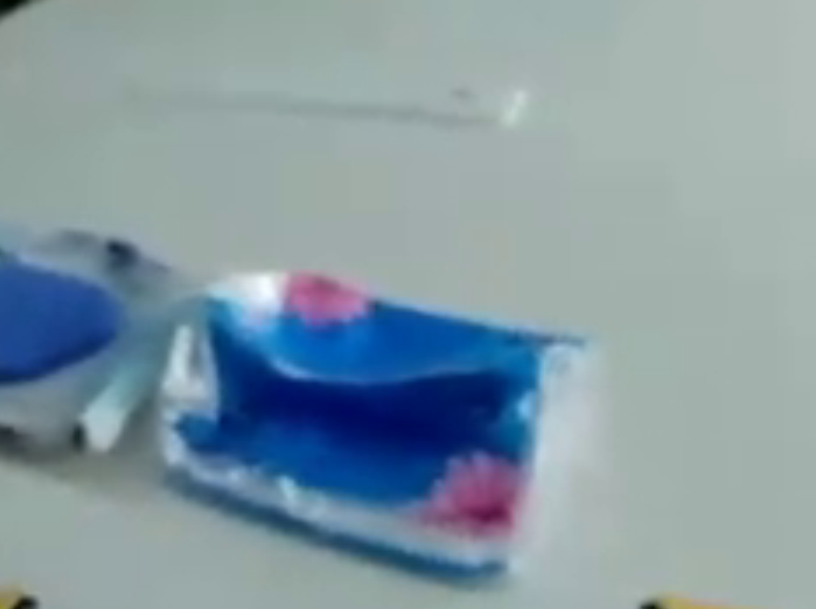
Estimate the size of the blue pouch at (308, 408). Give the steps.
True size ≈ 13.2 cm
Endpoints: (169, 373), (536, 465)
Size in pixels = √((536 − 169)² + (465 − 373)²) = 378 px
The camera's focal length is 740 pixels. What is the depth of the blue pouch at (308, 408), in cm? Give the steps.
Distance from the camera = focal length × true size ÷ size in pixels = 740 × 13.2 ÷ 378 = 25.8 cm
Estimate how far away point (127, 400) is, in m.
0.261
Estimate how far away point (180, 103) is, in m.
0.539
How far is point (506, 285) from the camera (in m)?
0.317
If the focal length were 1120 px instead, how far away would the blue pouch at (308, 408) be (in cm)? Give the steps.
Distance from the camera = focal length × true size ÷ size in pixels = 1120 × 13.2 ÷ 378 = 39.1 cm
